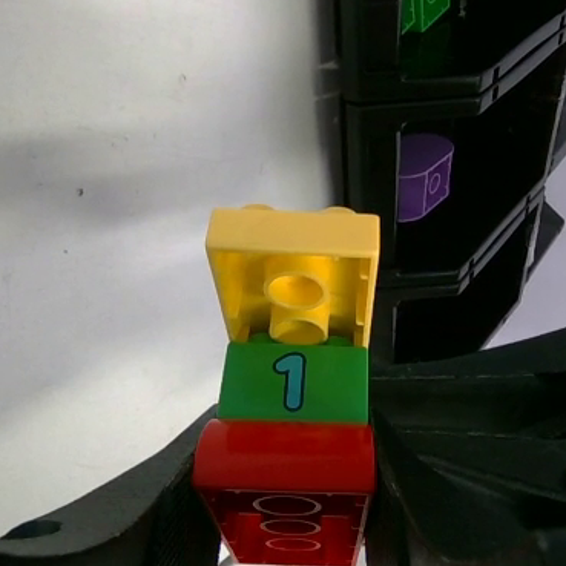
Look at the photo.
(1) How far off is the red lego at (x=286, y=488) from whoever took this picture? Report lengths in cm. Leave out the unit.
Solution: 10.9
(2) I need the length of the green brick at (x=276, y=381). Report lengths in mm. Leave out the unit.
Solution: 30
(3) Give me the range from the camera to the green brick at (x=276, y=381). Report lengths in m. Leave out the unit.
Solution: 0.125
